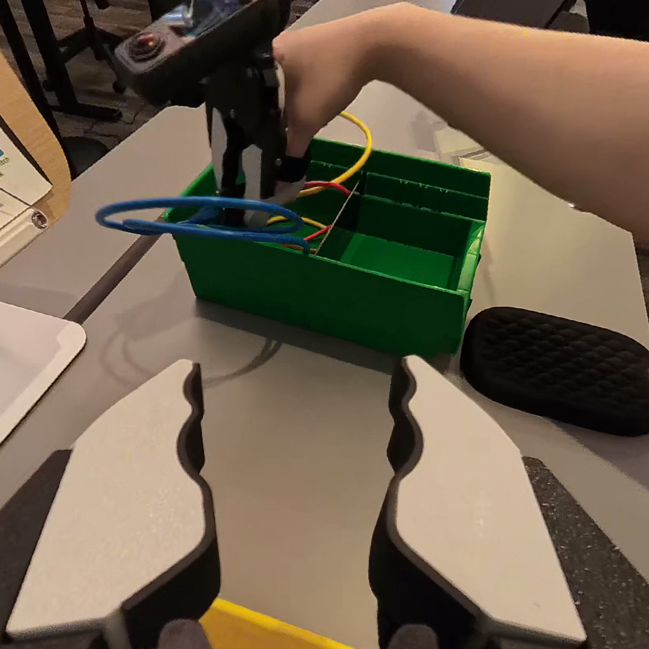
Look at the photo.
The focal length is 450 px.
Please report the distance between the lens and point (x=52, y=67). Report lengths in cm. 230.5 centimetres, roughly.
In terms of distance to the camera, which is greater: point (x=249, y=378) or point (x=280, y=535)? Point (x=249, y=378) is farther.
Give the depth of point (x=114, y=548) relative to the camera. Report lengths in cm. About 6.4 centimetres.
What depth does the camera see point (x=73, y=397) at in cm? 39.3 centimetres or so.
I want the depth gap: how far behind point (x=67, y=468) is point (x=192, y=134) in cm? Looks like 70.0 centimetres.
